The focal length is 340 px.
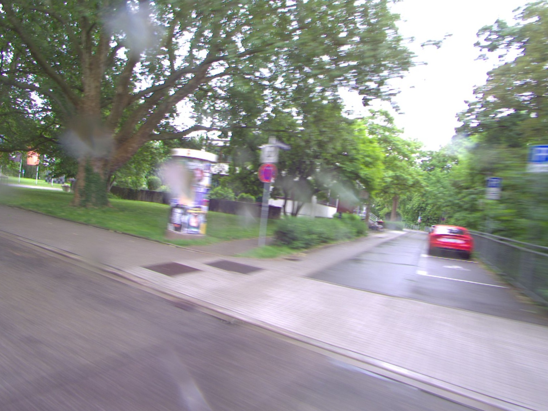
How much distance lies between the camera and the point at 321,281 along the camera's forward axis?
24.8 feet

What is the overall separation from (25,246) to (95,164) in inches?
333

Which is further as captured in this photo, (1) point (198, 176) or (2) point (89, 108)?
(2) point (89, 108)

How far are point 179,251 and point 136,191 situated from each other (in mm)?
31179

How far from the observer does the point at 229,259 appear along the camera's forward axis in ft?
29.6

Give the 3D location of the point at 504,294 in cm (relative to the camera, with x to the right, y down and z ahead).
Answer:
(551, 205, 826)

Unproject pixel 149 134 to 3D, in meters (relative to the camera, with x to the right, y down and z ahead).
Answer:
(-6.25, -3.42, 16.79)

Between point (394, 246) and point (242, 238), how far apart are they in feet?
31.3

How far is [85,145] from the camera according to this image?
15.5m

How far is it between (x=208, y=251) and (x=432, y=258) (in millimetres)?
9935

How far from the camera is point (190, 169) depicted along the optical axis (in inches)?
420

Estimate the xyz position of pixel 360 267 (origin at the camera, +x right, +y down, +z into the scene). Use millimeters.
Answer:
(2591, 1797, 10235)

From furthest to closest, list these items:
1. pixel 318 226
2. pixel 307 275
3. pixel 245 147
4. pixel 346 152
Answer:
pixel 245 147 > pixel 346 152 > pixel 318 226 > pixel 307 275

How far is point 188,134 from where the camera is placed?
19.1 meters

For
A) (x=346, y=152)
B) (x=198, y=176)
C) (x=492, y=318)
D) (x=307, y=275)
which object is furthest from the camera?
(x=346, y=152)

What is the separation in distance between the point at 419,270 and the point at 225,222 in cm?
1240

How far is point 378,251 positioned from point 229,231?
6.85 meters

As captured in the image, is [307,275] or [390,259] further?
[390,259]

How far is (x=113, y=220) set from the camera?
13.1 meters

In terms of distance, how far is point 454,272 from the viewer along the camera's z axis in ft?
36.2

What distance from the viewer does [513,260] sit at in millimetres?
9735

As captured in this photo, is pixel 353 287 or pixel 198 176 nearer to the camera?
pixel 353 287

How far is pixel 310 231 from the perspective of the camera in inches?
532
